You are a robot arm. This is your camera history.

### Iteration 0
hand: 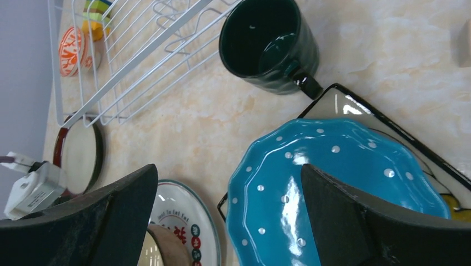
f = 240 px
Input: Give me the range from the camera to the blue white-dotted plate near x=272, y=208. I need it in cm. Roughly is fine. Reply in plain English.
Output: Estimated at 26 centimetres.
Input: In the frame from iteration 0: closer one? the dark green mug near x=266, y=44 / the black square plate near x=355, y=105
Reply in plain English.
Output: It's the black square plate.

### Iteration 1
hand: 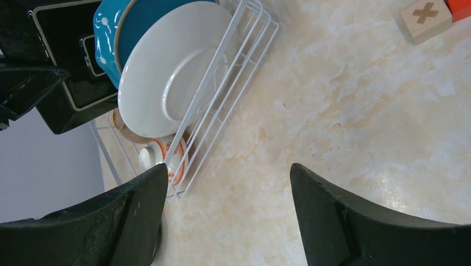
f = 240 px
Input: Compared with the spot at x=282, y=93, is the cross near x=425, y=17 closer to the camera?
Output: yes
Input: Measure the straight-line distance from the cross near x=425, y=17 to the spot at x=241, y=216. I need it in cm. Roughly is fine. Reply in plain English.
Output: The distance is about 35 centimetres.

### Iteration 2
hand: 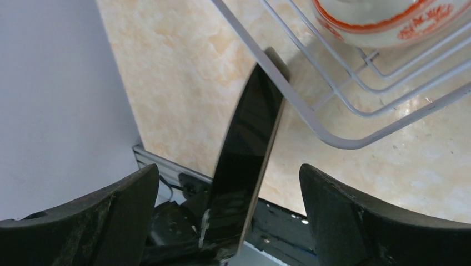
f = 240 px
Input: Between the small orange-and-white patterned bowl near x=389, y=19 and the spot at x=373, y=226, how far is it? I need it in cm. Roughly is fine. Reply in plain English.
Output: Roughly 12 centimetres.
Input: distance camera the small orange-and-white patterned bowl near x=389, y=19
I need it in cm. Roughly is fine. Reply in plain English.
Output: Around 14 centimetres.
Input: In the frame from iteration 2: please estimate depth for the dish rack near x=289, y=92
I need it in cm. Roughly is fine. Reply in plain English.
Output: Looks like 15 centimetres.
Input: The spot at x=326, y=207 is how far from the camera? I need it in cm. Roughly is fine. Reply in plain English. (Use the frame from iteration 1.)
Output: It's about 9 centimetres away.
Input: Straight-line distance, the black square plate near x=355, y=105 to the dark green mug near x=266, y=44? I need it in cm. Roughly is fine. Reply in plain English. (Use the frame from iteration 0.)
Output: About 14 centimetres apart.
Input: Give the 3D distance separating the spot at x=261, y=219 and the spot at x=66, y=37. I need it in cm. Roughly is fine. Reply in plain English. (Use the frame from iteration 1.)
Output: roughly 37 centimetres
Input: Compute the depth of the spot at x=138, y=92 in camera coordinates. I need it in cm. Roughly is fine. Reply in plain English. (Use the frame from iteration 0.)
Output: The depth is 47 centimetres.
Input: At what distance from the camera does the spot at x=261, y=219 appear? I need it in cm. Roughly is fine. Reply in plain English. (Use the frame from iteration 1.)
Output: Roughly 38 centimetres from the viewpoint.
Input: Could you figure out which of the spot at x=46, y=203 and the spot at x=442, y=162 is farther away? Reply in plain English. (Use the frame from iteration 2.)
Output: Probably the spot at x=46, y=203.
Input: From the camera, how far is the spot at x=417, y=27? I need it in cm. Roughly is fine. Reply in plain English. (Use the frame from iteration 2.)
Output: Looks like 14 centimetres.
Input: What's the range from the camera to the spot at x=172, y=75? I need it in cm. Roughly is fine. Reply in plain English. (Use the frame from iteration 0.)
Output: Looks like 42 centimetres.
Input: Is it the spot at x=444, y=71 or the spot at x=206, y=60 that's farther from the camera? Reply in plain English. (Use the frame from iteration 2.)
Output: The spot at x=206, y=60, it's more distant.
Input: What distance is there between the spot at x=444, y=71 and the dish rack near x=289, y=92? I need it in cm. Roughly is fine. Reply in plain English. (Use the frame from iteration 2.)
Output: Around 13 centimetres, point to point.
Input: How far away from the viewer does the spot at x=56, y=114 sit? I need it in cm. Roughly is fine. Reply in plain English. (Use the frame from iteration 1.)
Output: I'd say 34 centimetres.
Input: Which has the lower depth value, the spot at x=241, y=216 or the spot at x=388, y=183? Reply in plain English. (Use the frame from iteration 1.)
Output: The spot at x=388, y=183 is in front.
